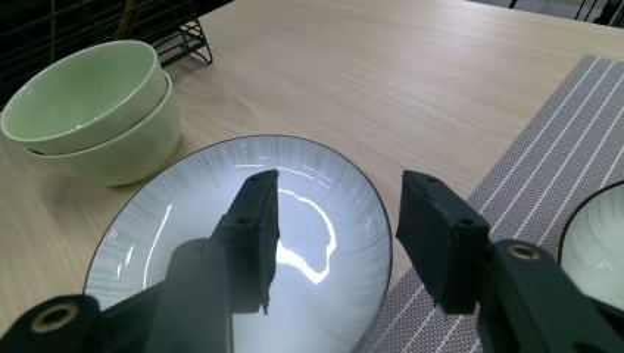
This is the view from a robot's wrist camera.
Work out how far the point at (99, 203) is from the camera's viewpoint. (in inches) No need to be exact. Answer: 11 inches.
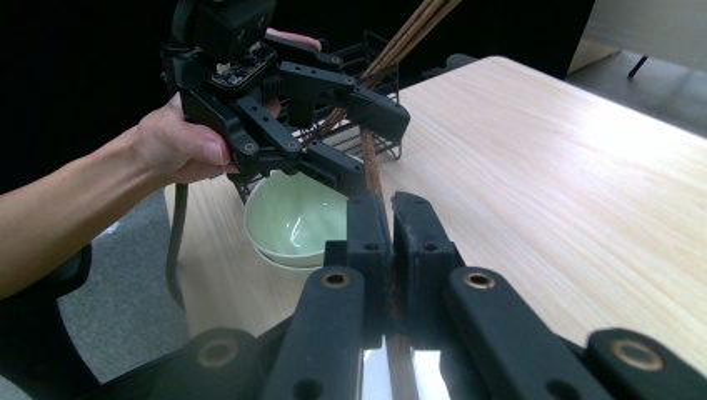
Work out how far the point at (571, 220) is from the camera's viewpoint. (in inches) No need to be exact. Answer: 14 inches.
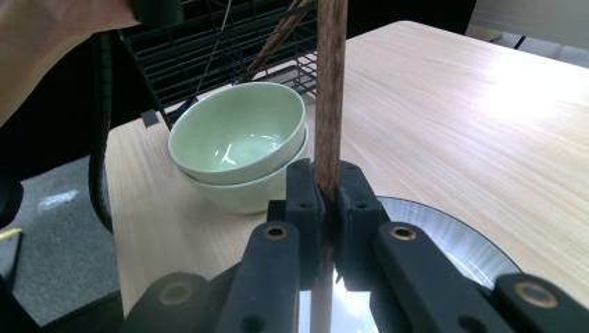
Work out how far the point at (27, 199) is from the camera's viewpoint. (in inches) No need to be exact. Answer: 54 inches.
